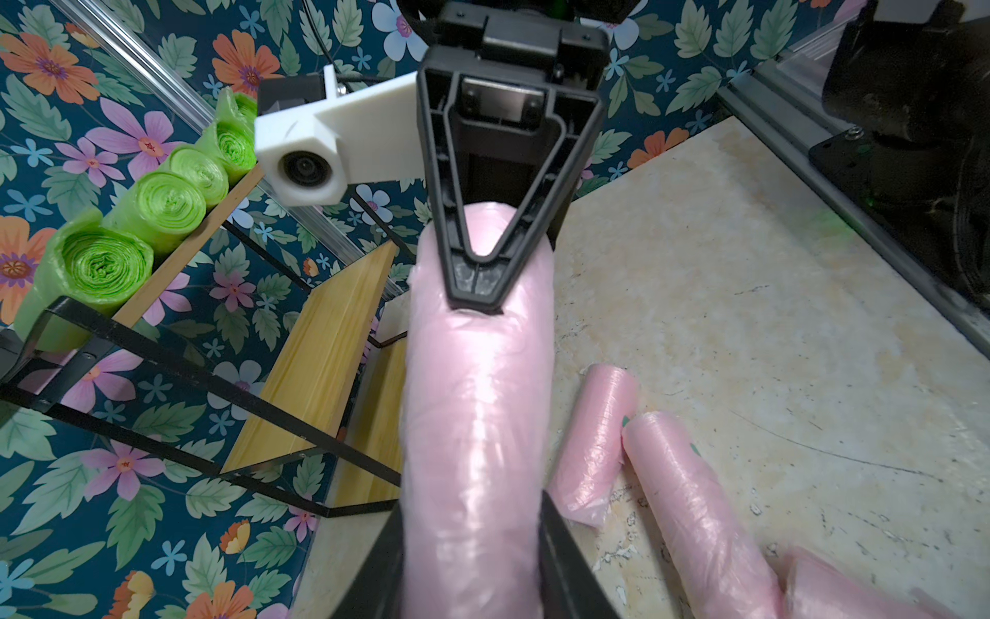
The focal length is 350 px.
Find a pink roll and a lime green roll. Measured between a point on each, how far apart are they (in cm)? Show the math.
Pink roll: at (479, 362), depth ≈ 9.0 cm
Lime green roll: at (160, 211), depth ≈ 26.2 cm
Gap in the image plane ≈ 25.5 cm
Depth gap = 26.2 - 9.0 = 17.2 cm
Total distance = sqrt(gap in the image plane^2 + depth gap^2) = sqrt(25.5^2 + 17.2^2) = 30.8 cm
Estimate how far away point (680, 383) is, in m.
0.346
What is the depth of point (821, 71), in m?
0.465
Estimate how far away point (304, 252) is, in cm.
72.5
